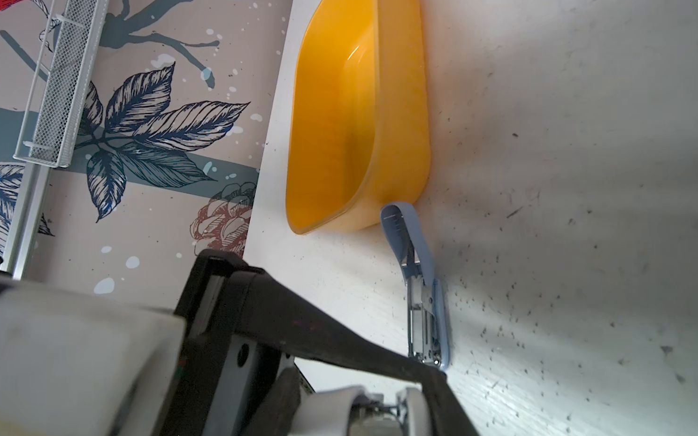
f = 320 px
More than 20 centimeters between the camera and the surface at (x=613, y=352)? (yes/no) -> no
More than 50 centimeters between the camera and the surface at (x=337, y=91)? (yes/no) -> no
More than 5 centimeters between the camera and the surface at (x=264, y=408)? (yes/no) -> yes
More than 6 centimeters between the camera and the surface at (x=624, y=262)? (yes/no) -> yes
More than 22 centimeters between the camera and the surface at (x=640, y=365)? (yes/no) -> no
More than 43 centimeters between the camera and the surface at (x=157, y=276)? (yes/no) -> yes
